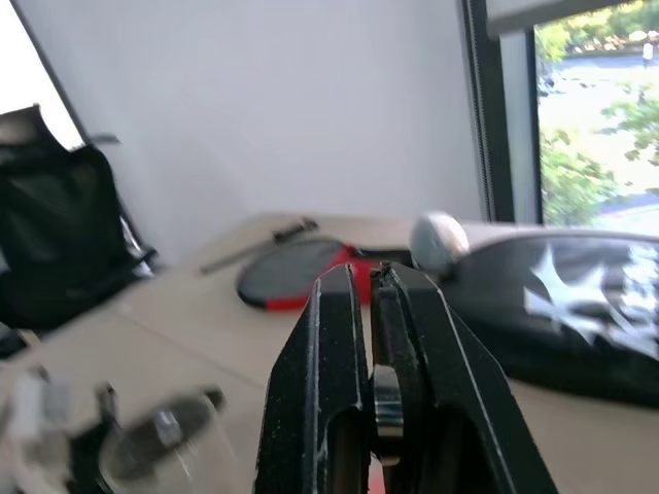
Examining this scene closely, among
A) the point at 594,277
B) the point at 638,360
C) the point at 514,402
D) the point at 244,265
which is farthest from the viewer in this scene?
the point at 244,265

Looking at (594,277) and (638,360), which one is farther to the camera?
(594,277)

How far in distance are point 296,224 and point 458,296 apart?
1.336ft

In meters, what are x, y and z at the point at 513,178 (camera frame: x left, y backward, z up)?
(-0.334, -0.719, 0.123)

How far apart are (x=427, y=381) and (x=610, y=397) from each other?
0.307 meters

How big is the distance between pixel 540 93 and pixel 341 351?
101.8 centimetres

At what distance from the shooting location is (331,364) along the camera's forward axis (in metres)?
0.063

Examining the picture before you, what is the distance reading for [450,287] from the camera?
0.421 m

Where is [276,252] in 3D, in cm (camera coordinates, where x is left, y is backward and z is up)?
(7.8, -65.1, -0.8)

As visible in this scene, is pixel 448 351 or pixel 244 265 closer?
pixel 448 351

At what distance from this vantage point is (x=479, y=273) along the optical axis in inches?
16.64

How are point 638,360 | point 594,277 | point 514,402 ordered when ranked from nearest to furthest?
point 514,402 → point 638,360 → point 594,277

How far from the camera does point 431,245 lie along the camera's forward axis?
46.3 centimetres

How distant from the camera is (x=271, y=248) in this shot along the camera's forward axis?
0.710 meters

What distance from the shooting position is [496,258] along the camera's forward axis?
435 millimetres

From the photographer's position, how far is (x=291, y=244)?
2.165 ft

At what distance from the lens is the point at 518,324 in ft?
1.134

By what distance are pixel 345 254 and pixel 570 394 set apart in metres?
0.319

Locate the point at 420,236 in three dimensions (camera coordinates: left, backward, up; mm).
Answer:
(-112, -479, 14)

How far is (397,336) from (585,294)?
1.160 ft

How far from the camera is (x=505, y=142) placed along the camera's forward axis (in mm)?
703
